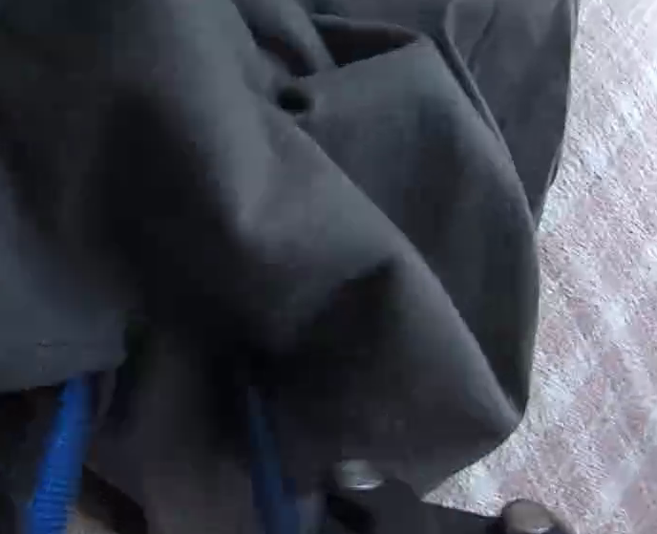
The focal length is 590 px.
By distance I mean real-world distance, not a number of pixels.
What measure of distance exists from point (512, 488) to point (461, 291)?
0.074m

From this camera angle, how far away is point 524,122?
17.6cm

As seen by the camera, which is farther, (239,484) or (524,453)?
(524,453)

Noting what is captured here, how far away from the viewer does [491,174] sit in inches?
4.97

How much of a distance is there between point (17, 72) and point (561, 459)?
18.2cm

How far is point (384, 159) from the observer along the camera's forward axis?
123 millimetres

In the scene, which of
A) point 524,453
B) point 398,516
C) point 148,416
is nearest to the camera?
point 398,516

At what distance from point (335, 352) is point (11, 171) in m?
0.064

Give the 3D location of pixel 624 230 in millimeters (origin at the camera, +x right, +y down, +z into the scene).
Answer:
(115, -11, 206)

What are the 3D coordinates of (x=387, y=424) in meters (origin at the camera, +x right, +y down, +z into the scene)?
(0.012, 0.030, 0.113)

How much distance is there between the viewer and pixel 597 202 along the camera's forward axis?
20.4cm

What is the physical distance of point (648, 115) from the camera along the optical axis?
232 mm

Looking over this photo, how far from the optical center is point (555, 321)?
0.603ft

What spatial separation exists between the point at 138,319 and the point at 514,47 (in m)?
0.138

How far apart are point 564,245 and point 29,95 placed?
17.3cm

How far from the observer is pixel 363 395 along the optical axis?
110mm

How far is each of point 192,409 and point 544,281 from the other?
125 mm

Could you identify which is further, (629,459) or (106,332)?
(629,459)

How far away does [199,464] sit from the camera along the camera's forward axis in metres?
0.114

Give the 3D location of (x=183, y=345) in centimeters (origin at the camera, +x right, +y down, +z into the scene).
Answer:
(-2.7, 1.5, 10.7)

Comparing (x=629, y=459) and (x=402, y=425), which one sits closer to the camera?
(x=402, y=425)

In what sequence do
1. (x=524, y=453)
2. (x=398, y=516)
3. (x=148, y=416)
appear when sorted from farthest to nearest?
(x=524, y=453) → (x=148, y=416) → (x=398, y=516)

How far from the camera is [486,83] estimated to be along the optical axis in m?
0.168
